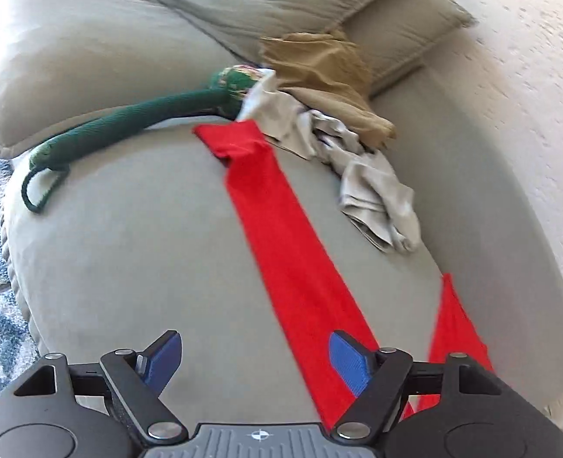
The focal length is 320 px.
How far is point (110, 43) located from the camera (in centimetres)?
30.7

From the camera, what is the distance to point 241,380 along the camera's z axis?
0.187 metres

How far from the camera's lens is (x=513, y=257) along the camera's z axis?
1.839ft

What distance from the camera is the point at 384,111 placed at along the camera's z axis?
0.649 metres

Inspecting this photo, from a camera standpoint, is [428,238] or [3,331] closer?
[3,331]

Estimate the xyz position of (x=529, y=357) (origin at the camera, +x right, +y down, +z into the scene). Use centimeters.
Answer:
(58.4, 27.6, 53.7)

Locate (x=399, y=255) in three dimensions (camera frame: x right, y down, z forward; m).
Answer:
(0.184, 0.039, 0.478)

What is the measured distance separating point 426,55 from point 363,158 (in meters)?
0.476

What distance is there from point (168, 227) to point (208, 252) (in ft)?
0.117

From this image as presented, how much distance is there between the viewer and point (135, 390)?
6.9cm

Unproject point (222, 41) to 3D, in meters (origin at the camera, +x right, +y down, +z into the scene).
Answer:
(-0.098, -0.334, 0.495)

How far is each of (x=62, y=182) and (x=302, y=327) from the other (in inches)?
8.67

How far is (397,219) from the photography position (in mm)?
456

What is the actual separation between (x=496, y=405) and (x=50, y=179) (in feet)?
0.892

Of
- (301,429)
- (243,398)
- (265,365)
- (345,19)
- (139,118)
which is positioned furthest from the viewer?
(345,19)

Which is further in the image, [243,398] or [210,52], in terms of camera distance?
[210,52]

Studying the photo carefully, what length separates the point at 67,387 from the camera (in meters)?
0.063

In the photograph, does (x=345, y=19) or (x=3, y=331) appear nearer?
(x=3, y=331)

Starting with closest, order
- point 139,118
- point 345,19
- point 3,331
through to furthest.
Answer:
point 139,118 → point 3,331 → point 345,19

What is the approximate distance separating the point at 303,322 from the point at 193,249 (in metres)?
0.107

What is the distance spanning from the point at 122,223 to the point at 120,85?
201mm

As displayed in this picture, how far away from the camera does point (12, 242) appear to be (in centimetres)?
16.6

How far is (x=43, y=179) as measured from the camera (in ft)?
0.614
